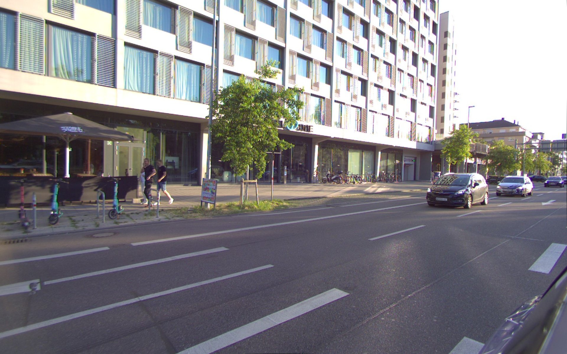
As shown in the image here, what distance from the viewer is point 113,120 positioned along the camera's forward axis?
16.8 meters

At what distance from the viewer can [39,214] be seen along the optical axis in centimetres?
912

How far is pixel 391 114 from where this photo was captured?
33.2 meters

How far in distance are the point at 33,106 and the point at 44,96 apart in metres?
1.92

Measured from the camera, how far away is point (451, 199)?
13545 millimetres

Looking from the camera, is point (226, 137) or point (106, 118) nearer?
point (226, 137)

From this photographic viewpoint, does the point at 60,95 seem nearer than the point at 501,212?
No

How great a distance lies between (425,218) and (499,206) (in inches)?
269

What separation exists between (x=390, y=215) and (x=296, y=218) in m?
3.63

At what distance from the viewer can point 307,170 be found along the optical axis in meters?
28.4

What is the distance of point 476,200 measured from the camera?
45.9 ft

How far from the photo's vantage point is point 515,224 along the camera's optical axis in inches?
351

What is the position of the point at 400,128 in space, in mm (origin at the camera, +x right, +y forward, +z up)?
(14562, 35302, 5254)

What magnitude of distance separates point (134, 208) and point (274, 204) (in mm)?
5631

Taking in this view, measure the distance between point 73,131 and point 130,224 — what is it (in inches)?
208

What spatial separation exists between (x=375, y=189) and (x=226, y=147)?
15.0m

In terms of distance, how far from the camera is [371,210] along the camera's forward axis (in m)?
12.2

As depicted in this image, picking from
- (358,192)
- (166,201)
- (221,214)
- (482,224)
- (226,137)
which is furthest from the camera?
(358,192)

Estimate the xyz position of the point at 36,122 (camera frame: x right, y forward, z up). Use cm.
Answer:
(-913, 1102, 185)

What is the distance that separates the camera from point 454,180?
15.5m

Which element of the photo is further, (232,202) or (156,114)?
(156,114)

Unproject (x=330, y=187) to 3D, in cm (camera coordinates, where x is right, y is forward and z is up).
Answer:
(398, 2279, -101)

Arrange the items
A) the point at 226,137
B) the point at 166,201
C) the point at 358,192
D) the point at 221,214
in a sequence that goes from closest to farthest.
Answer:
the point at 221,214 < the point at 226,137 < the point at 166,201 < the point at 358,192
